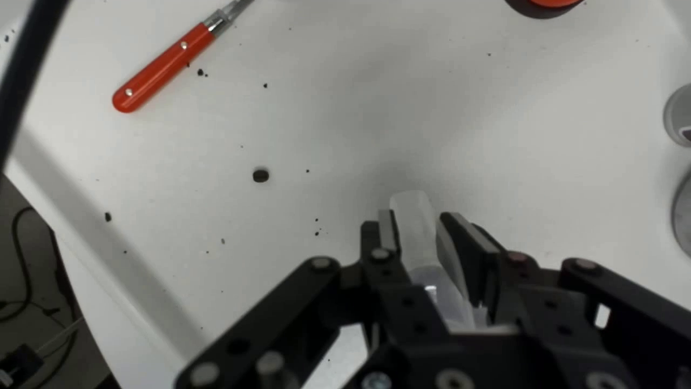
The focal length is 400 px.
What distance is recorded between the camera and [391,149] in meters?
0.296

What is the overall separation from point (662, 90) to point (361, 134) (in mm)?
231

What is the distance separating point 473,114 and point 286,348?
250mm

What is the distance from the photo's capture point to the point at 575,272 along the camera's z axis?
0.389ft

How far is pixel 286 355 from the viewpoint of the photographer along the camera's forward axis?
3.69 inches

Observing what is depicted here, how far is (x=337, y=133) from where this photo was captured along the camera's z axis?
0.293 metres

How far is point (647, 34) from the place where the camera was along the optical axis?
295mm

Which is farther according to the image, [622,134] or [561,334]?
[622,134]

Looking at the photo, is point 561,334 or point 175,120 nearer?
point 561,334

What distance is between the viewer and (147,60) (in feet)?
0.928

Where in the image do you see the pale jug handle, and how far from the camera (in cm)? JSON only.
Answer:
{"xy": [414, 232], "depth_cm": 16.2}

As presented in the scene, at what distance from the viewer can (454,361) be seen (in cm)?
7.7

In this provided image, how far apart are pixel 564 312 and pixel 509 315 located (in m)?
0.015

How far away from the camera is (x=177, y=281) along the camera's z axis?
301 millimetres

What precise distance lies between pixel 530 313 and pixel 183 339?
27.7cm

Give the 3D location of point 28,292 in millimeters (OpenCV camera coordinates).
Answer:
(-884, 269, 1105)

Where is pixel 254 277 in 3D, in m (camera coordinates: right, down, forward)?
(-0.069, 0.063, 0.303)
